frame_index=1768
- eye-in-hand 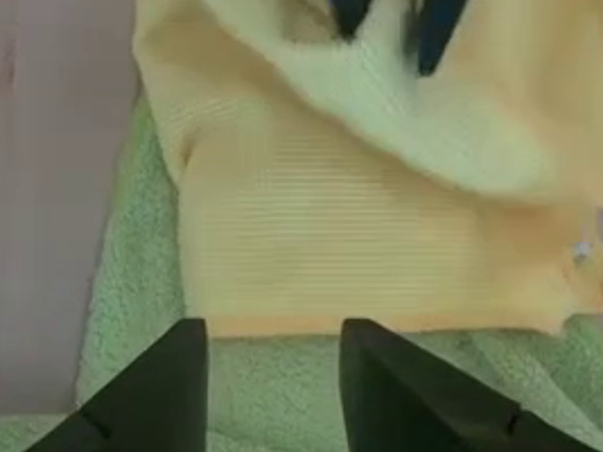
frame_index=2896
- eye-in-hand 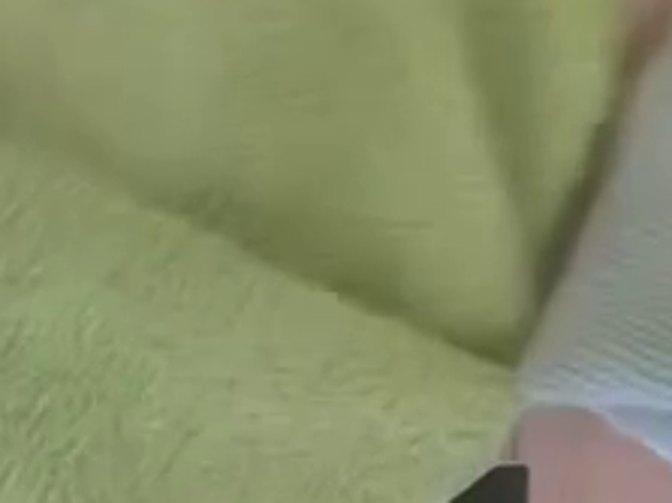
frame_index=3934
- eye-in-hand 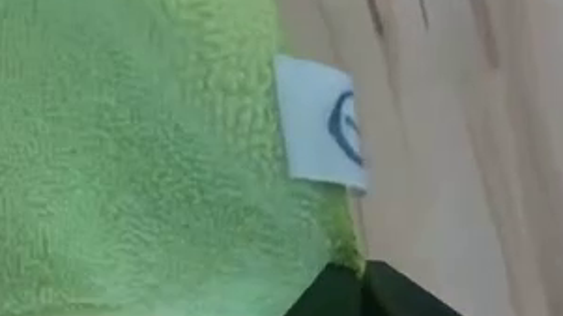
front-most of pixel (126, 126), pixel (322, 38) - Pixel (126, 126)
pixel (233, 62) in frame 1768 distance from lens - 22.6 cm
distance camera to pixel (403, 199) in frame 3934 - 21.0 cm
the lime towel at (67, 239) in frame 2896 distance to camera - 16.6 cm
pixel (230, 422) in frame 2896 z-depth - 16.9 cm
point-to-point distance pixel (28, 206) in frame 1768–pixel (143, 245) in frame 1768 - 3.9 cm
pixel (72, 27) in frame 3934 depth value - 15.2 cm
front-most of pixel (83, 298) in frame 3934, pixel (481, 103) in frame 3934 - Pixel (83, 298) in frame 3934
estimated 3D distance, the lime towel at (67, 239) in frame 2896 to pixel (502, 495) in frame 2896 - 9.5 cm
